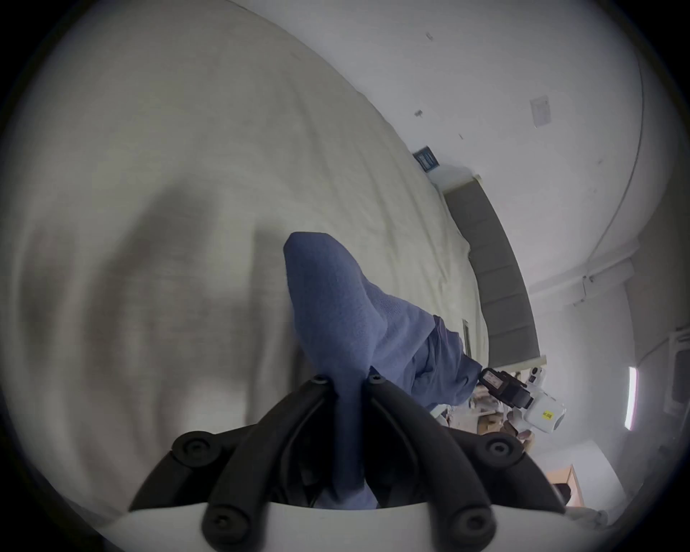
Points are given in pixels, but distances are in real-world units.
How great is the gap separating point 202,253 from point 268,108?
8.08 inches

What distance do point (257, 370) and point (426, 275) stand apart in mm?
400

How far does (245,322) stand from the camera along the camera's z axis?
0.397ft

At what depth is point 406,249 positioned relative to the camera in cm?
37.0

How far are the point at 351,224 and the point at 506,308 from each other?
38.57 inches

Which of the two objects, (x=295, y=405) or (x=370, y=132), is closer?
(x=295, y=405)

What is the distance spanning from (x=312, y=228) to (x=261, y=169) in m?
0.074

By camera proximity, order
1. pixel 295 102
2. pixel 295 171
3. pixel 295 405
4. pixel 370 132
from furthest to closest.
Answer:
pixel 370 132 → pixel 295 102 → pixel 295 171 → pixel 295 405

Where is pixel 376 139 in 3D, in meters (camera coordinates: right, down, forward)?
(0.086, -0.379, 0.479)

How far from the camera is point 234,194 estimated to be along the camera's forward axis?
0.442ft

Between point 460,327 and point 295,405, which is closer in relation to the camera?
point 295,405

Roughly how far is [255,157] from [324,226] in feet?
0.321

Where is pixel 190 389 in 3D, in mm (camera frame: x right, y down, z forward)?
(-87, 64, 81)

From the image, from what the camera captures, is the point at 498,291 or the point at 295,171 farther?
the point at 498,291

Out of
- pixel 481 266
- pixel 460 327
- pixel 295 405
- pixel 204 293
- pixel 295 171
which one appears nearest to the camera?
pixel 295 405

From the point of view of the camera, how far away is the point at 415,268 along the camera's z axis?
0.387m

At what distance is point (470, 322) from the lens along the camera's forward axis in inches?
28.68

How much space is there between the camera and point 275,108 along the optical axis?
19.1 cm

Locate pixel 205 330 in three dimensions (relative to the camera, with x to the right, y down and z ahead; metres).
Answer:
(-0.082, 0.032, 0.100)

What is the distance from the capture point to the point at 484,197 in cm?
102.5

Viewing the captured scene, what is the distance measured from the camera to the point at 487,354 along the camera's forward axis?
76.5cm

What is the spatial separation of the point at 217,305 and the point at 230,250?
0.039m

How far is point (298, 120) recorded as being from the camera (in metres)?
0.221
